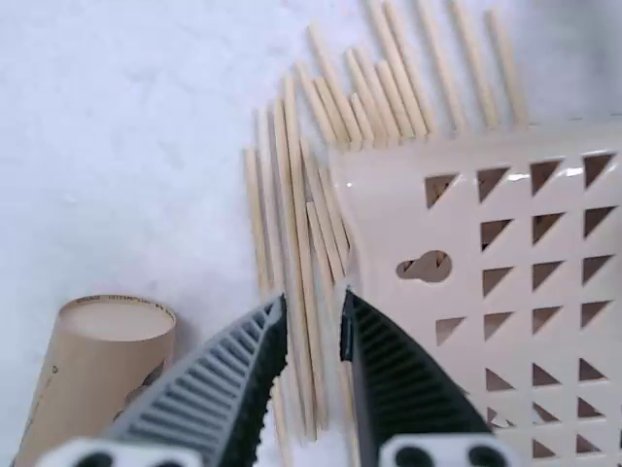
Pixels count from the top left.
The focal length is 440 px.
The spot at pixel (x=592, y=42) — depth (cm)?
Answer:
19.1 centimeters.
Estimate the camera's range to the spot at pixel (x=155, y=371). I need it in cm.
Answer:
22.2 centimeters.
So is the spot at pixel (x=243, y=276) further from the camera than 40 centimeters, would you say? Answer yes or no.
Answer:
No.
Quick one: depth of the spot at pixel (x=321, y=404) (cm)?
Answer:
25.4 centimeters.
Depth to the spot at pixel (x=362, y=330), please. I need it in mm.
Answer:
115 millimeters.
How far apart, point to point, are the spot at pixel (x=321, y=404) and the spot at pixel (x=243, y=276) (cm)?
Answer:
8.7 centimeters.
